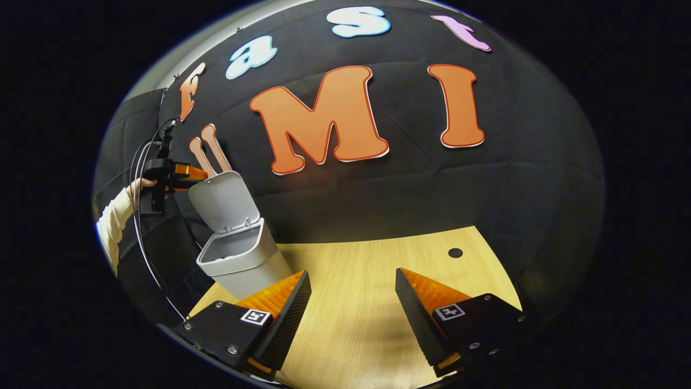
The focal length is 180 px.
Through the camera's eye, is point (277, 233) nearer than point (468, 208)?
No

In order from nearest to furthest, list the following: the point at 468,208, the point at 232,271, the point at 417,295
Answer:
the point at 417,295 → the point at 232,271 → the point at 468,208

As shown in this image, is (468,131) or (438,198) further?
(438,198)

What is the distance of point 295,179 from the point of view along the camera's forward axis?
0.52 m

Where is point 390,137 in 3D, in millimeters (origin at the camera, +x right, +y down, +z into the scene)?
(116, -184, 423)

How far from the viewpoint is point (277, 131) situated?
434 millimetres

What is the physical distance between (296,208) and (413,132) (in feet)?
1.51

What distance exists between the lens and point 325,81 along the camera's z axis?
0.35 meters

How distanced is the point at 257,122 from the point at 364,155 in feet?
1.13

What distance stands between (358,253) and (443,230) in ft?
1.14

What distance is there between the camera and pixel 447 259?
0.48 metres

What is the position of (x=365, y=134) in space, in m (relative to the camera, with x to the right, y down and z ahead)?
(0.050, -0.191, 0.422)

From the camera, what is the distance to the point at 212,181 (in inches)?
14.81

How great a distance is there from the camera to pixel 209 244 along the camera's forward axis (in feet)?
1.22

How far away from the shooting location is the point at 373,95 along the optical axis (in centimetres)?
36.4

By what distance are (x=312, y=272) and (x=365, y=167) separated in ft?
1.44

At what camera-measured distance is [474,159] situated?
0.42 metres

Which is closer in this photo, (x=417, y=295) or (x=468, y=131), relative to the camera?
(x=417, y=295)

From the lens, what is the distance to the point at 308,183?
52.7 centimetres

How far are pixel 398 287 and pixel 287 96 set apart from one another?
0.51m

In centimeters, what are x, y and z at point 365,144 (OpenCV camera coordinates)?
(5.1, -16.4, 43.8)

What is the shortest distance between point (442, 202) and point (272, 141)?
0.57m

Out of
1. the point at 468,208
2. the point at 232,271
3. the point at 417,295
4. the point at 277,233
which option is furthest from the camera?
the point at 277,233
